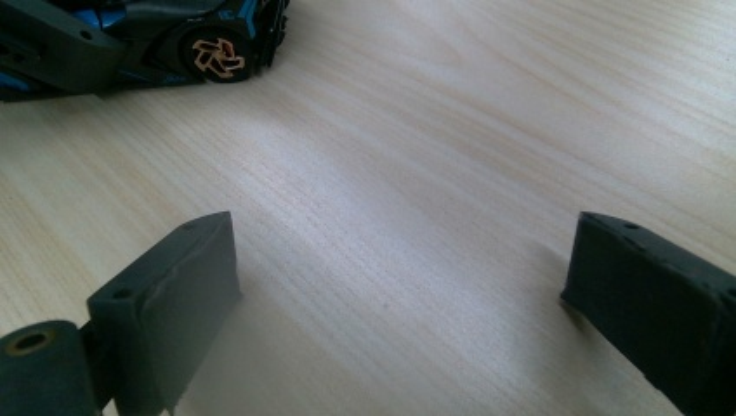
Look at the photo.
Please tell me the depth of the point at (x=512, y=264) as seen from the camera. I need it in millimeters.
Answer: 103 mm
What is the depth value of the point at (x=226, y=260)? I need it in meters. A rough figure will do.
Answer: 0.08 m
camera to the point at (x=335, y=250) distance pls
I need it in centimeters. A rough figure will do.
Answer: 10 cm
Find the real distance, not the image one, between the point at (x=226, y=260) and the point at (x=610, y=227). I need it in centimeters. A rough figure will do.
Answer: 8 cm
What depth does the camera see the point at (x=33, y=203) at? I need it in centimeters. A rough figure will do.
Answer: 11 cm
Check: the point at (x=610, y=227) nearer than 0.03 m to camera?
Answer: no
